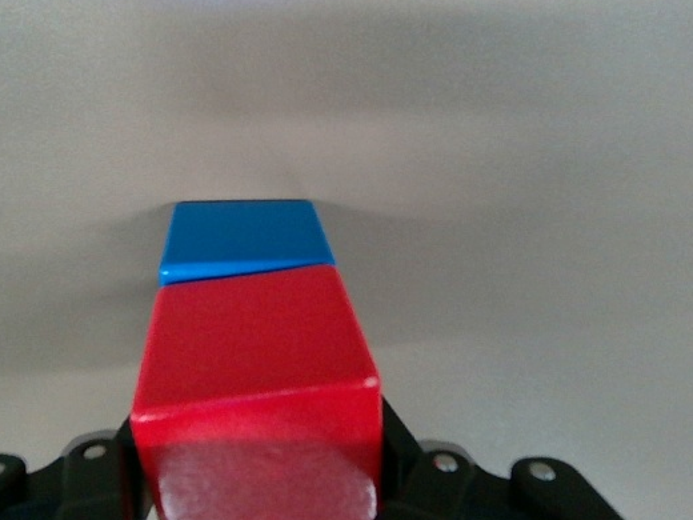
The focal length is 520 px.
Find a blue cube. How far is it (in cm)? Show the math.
Pixel: (244, 239)
Edge pixels: (165, 245), (321, 225)
Apparent size = √((321 − 165)² + (245 − 225)²) = 157 px
Actual size ≈ 5.1 cm
Distance = focal length × actual size / apparent size = 520 × 5.1 / 157 = 16.9 cm
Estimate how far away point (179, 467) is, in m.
0.11
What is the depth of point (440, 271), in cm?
20.9
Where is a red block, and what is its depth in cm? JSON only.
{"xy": [257, 364], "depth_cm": 11.9}
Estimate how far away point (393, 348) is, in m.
0.22
